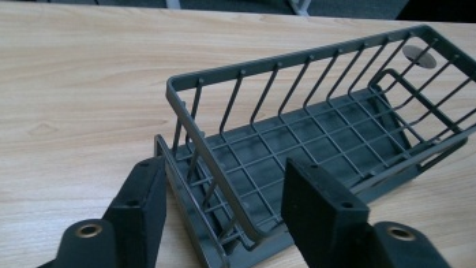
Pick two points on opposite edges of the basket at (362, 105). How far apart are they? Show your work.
Physical size ≈ 24.0 cm
Edges: (175, 191), (450, 42)
Size in pixels = √((450 − 175)² + (191 − 42)²) = 313 px
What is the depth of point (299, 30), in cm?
39.1
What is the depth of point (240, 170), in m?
0.241
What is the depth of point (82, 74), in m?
0.280
